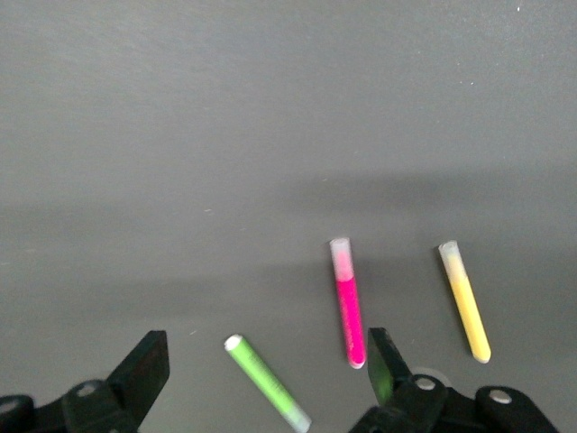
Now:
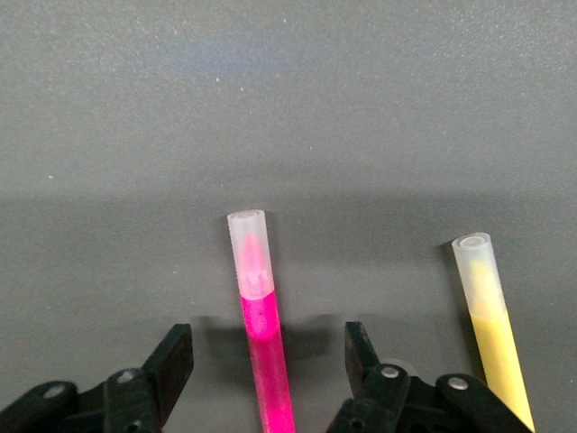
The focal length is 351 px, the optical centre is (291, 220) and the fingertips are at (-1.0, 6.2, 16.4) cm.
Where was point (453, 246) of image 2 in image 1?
[439, 250]
